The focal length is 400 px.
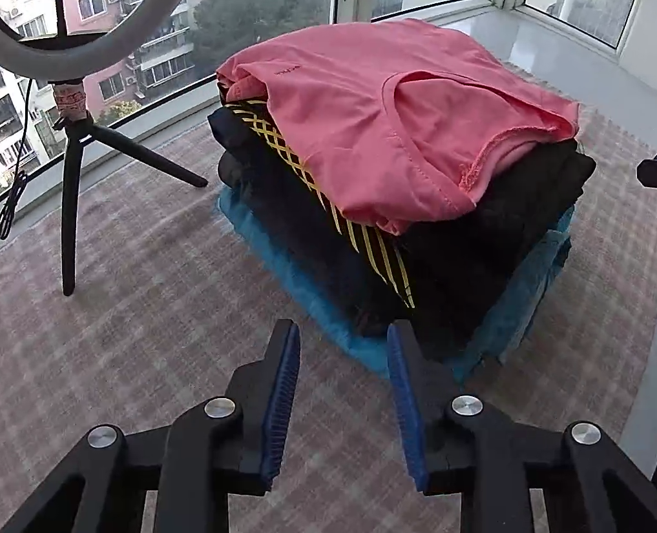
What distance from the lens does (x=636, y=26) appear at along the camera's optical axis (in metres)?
0.64

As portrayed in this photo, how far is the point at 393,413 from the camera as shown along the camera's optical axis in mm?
315

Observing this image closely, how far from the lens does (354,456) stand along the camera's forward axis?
29.5 centimetres

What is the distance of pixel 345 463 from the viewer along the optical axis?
0.29m

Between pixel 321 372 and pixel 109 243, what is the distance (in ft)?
0.92

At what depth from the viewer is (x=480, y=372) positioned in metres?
0.34

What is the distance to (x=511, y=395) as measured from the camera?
320mm

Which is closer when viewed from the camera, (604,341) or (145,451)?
(145,451)

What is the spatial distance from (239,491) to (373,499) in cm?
25.2

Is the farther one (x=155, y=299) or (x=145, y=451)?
(x=155, y=299)

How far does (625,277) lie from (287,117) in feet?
1.43

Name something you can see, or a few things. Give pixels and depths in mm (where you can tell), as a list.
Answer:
- plaid cloth [125,306]: 367 mm
- tripod [72,160]
- folded pink shirt [383,112]

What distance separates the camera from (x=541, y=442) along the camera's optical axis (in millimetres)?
70

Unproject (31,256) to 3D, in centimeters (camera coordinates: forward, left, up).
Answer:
(39.1, 36.7, 0.1)

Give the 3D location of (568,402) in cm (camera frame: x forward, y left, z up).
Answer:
(31.2, -22.4, -13.6)

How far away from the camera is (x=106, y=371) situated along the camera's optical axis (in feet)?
1.07

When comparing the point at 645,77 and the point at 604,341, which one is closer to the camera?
the point at 604,341
